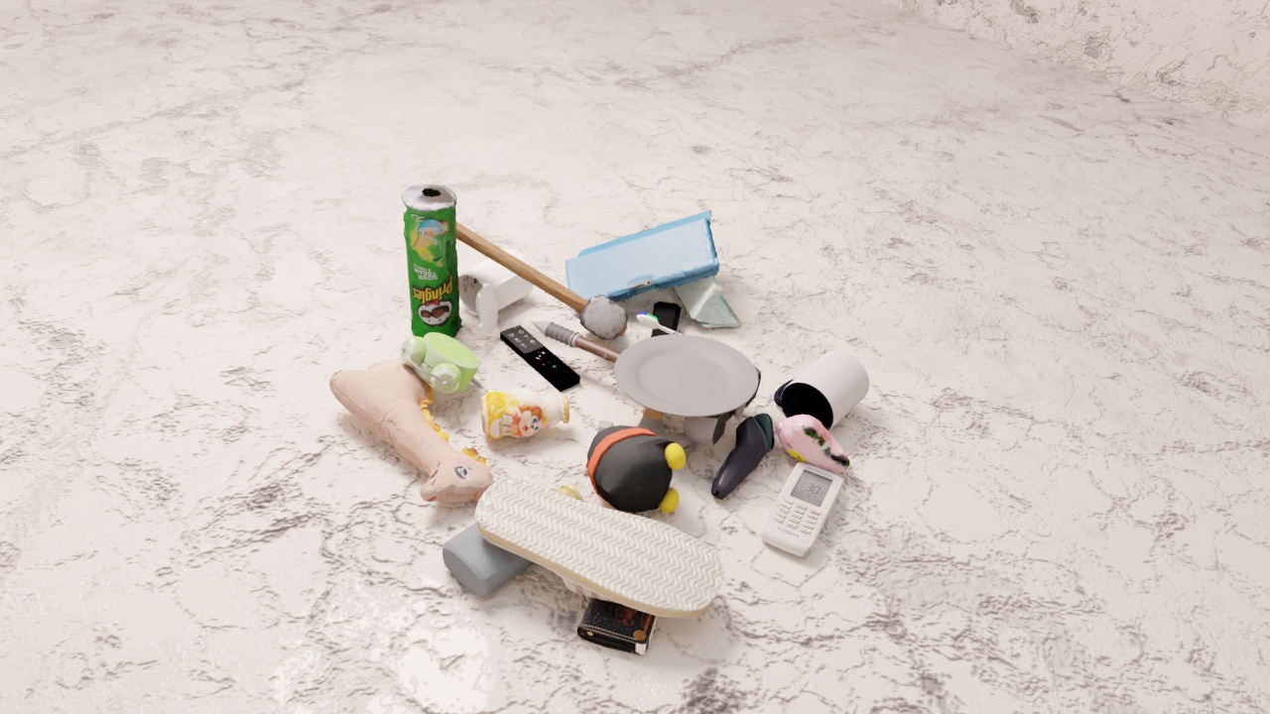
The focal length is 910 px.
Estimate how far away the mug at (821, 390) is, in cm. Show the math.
Edge pixels: (785, 417), (860, 362)
Real size ≈ 12.4 cm
Size in pixels = sqrt((860 - 785)^2 + (417 - 362)^2) = 93 px
Depth = focal length * real size / size in pixels = 910 * 12.4 / 93 = 121.3 cm
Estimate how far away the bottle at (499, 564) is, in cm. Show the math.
Edge pixels: (453, 576), (579, 493)
Real size ≈ 16.4 cm
Size in pixels = sqrt((579 - 453)^2 + (576 - 493)^2) = 151 px
Depth = focal length * real size / size in pixels = 910 * 16.4 / 151 = 98.8 cm
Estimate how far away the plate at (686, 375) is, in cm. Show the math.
Edge pixels: (613, 367), (758, 386)
Real size ≈ 18.2 cm
Size in pixels = sqrt((758 - 613)^2 + (386 - 367)^2) = 146 px
Depth = focal length * real size / size in pixels = 910 * 18.2 / 146 = 113.4 cm
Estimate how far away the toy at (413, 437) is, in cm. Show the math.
Edge pixels: (361, 369), (475, 501)
Real size ≈ 21.3 cm
Size in pixels = sqrt((475 - 361)^2 + (501 - 369)^2) = 174 px
Depth = focal length * real size / size in pixels = 910 * 21.3 / 174 = 111.4 cm
